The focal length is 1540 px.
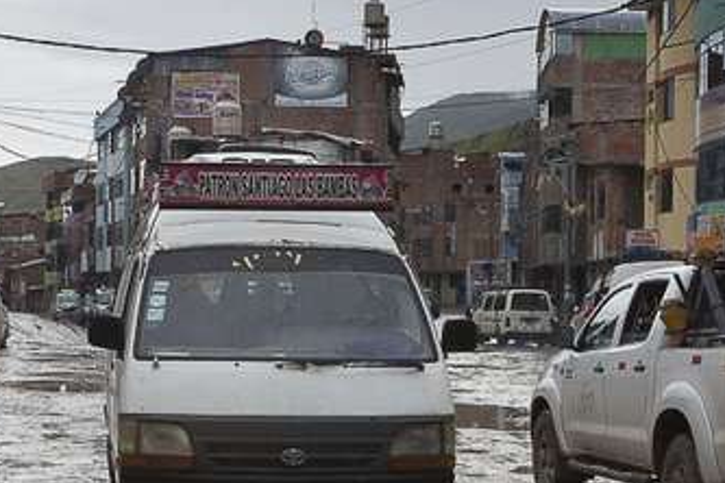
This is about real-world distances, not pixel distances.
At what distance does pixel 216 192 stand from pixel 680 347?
367 centimetres

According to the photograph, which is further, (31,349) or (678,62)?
(678,62)

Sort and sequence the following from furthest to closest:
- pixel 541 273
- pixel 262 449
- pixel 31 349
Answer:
pixel 541 273, pixel 31 349, pixel 262 449

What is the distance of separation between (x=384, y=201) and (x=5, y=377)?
1877 cm

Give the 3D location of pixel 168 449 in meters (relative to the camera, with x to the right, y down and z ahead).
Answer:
(-1.03, 1.10, 8.08)

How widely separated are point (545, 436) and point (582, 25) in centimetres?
5972

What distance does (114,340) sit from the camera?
29.6 ft

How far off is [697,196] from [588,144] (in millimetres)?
23913

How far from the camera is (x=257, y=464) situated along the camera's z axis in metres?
8.14

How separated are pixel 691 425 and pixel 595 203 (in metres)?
60.4

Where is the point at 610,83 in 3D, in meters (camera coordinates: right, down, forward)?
(11.20, -7.15, 71.43)

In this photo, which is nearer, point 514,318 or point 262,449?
point 262,449

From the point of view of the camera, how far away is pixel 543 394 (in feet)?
44.2

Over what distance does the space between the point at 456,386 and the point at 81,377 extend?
7.22m

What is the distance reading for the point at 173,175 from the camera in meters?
11.8

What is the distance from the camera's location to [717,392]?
9.55 metres

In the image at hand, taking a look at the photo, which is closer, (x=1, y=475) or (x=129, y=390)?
(x=129, y=390)

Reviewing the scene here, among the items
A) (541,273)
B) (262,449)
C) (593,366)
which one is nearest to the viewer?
(262,449)

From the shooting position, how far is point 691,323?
1036 cm

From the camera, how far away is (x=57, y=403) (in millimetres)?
22627

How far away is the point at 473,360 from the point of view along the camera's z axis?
42.5m

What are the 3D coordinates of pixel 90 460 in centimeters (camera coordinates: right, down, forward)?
(-276, 222, 1539)

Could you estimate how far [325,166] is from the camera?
11958 mm
